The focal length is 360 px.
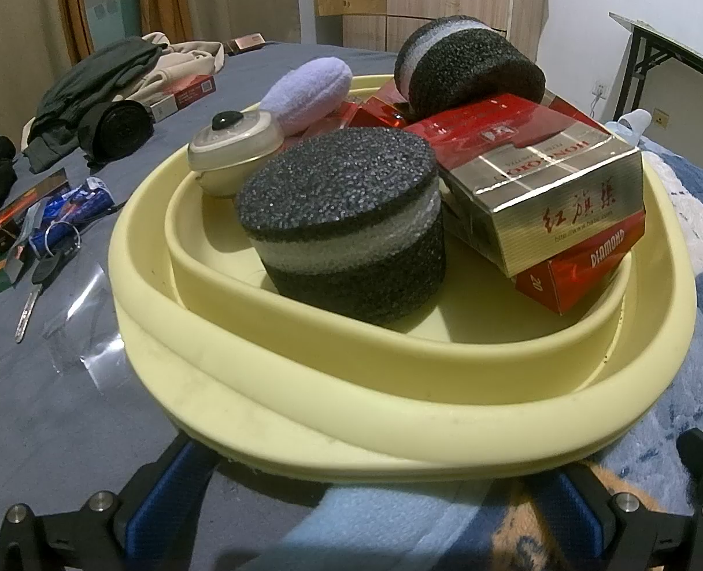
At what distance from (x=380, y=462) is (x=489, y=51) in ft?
0.52

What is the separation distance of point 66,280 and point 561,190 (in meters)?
0.22

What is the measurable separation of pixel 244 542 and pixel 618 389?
0.340 ft

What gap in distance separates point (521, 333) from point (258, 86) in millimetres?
360

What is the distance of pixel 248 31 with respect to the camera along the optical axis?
1472 millimetres

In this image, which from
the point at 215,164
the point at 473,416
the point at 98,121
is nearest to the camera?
the point at 473,416

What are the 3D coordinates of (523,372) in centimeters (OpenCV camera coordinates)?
(4.1, 2.0, 7.5)

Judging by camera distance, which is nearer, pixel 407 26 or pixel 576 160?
pixel 576 160

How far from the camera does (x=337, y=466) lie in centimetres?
5.9

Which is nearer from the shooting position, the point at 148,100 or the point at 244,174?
the point at 244,174

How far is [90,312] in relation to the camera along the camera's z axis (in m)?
0.13

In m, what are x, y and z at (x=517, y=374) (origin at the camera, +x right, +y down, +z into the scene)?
(0.039, 0.020, 0.075)

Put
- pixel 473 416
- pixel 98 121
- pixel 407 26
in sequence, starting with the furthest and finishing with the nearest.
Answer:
pixel 407 26, pixel 98 121, pixel 473 416

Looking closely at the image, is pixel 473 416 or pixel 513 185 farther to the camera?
pixel 513 185

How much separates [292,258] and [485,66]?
0.376ft

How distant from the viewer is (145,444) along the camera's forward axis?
0.10 metres

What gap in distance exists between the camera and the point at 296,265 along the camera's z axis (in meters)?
0.09

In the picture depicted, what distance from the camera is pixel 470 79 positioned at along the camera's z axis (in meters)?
0.12

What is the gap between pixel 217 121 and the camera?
13.9 cm

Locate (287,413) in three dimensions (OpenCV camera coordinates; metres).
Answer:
(-0.013, 0.024, 0.065)

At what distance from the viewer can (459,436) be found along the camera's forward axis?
0.06m

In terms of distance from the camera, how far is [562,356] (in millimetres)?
76

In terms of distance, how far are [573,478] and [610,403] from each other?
2.5cm
